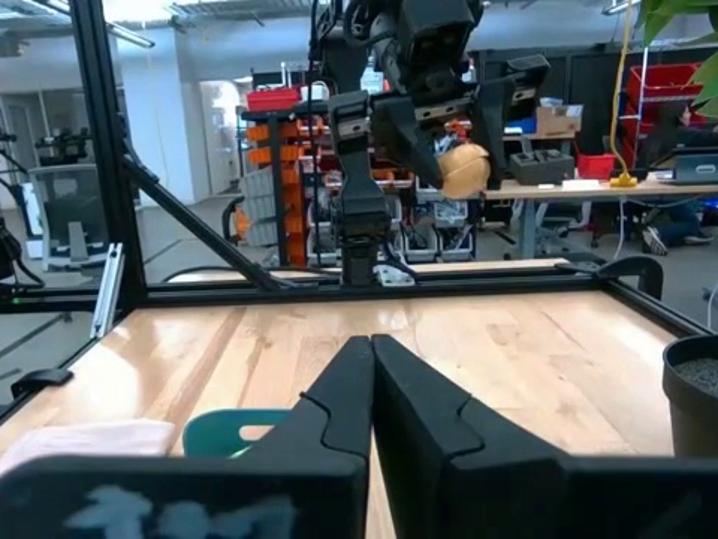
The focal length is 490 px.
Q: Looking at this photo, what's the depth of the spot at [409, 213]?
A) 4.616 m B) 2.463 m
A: B
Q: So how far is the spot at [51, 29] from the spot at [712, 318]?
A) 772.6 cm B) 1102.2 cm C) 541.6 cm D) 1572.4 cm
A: C
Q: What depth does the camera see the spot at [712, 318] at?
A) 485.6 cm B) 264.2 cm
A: B
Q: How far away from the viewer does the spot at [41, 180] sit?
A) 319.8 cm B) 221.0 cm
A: A
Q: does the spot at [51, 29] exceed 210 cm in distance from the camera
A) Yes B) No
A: A
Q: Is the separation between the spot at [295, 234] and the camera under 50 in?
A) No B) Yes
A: A
